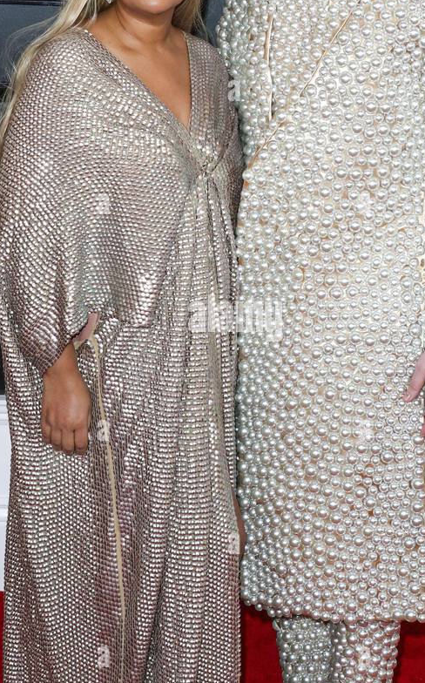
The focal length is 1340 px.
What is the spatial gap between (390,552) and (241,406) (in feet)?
1.19

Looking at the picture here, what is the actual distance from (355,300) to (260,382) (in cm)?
23

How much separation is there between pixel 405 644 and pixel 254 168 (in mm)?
1398

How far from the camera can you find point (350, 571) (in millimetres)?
2306

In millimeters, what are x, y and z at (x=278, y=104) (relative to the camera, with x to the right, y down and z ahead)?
(109, -394, 2221)

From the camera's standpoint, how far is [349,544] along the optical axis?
2.30 metres

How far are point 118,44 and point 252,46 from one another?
9.4 inches

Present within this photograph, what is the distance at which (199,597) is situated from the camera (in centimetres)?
229

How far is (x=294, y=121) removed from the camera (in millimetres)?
2185

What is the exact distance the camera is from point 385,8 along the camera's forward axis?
2138mm

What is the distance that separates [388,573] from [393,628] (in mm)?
140

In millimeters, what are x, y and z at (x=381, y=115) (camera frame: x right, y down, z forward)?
(274, -365, 2161)

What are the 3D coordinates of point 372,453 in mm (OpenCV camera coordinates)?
(272, 191, 2269)

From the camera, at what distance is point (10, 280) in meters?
2.14

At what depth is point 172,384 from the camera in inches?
86.2

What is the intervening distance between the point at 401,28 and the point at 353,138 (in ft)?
0.62

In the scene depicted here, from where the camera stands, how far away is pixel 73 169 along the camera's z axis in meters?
2.09

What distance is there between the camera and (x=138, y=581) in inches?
89.7
